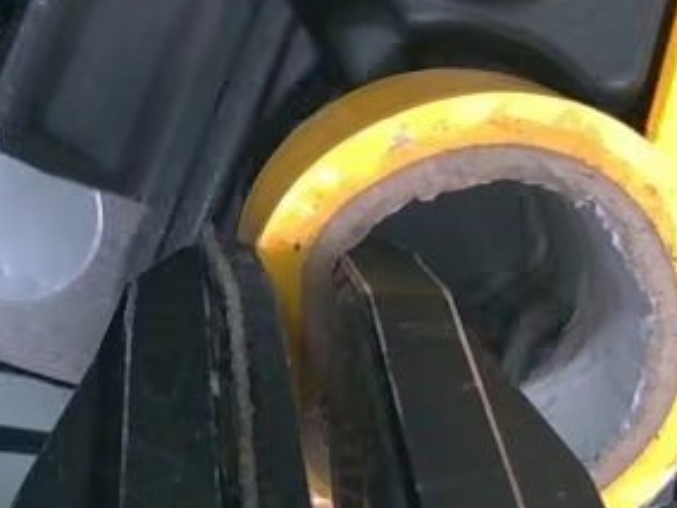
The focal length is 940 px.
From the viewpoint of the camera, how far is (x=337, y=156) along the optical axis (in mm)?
87

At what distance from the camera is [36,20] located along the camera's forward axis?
104mm

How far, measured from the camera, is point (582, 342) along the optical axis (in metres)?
0.110

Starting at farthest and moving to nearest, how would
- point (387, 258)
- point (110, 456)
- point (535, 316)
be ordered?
point (535, 316) → point (387, 258) → point (110, 456)

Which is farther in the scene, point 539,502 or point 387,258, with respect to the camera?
point 387,258

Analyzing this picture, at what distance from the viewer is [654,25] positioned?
4.57 inches

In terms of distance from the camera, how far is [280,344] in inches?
2.88

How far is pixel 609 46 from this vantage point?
4.57 inches

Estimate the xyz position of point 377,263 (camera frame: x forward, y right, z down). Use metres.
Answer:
(0.087, 0.003, 0.001)

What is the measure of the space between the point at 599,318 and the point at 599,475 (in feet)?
0.054

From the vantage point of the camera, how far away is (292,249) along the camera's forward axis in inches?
3.57

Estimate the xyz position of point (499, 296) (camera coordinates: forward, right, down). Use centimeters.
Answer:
(11.4, 1.8, 0.5)

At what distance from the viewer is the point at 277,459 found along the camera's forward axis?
0.215 feet

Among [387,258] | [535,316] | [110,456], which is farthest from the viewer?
[535,316]

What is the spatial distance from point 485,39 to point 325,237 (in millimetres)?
42

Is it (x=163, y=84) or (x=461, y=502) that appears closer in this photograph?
(x=461, y=502)

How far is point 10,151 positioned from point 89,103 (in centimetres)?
1.1

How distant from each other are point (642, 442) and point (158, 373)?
0.055 metres

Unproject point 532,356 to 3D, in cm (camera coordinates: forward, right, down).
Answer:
(11.4, 2.2, 1.2)

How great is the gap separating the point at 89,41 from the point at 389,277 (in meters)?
0.050

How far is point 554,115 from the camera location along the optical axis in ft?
0.292
